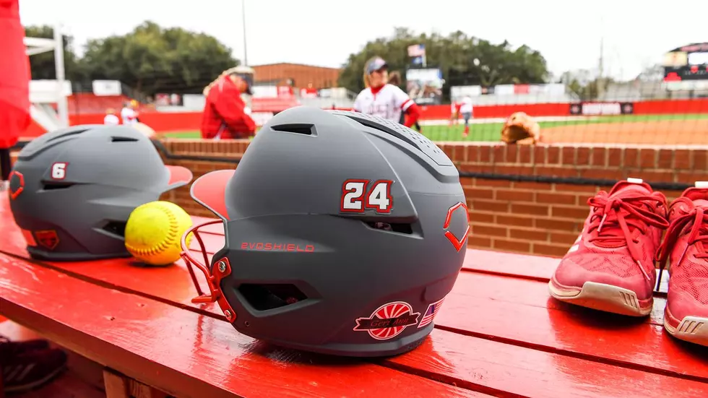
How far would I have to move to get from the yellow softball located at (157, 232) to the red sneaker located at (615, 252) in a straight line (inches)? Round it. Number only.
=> 24
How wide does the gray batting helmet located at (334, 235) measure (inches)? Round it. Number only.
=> 9
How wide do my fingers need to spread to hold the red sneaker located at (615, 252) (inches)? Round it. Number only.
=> 4
